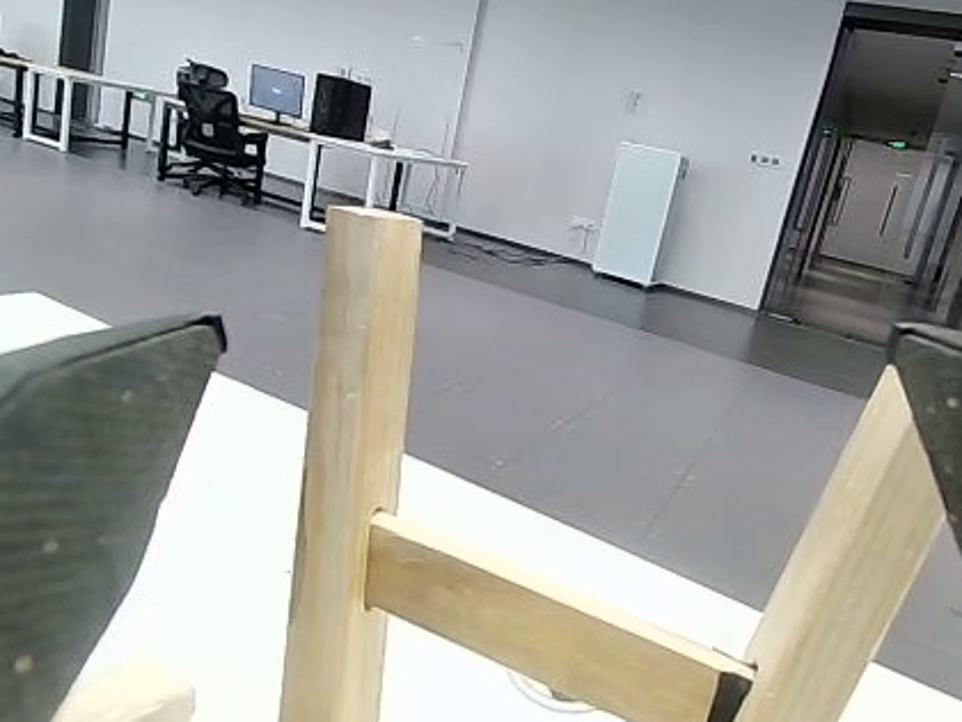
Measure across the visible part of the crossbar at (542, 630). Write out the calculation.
True size ≈ 10.5 cm
Opposite edges: (366, 552), (733, 715)
Apparent size = √((733 - 366)² + (715 - 552)²) = 402 px
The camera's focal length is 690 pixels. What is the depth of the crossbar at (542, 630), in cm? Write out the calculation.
Distance = focal length · true size / apparent size = 690 · 10.5 / 402 = 18.0 cm
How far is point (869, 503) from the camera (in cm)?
15.2
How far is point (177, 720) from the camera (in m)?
0.282
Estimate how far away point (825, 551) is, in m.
0.158
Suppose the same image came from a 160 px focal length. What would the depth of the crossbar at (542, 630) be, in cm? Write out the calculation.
Distance = focal length · true size / apparent size = 160 · 10.5 / 402 = 4.2 cm
